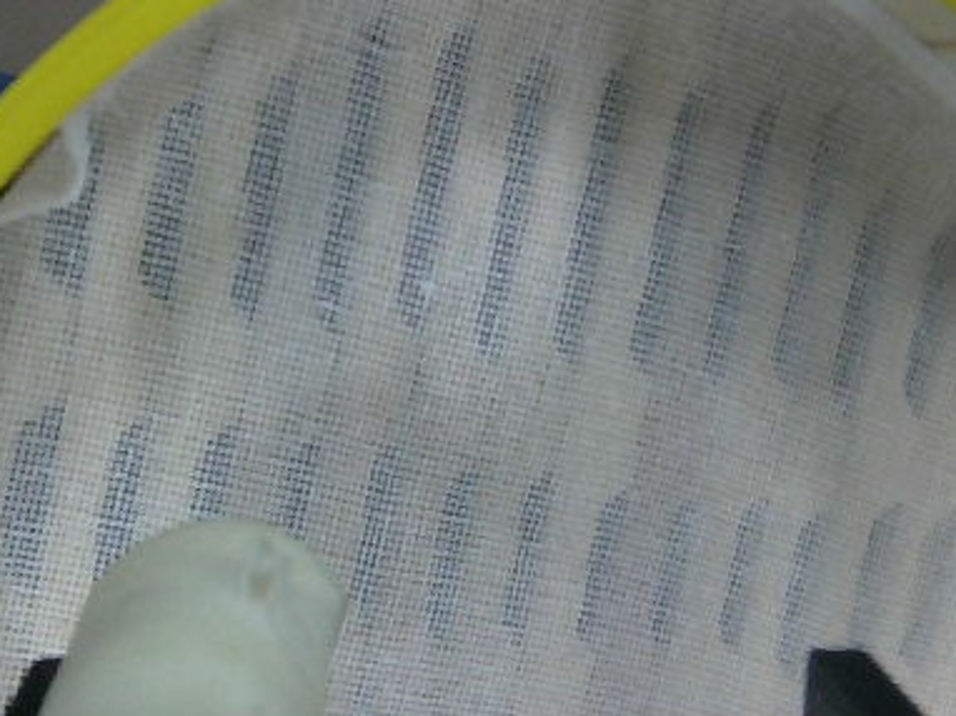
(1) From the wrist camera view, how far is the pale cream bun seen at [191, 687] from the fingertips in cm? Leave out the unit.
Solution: 5.0
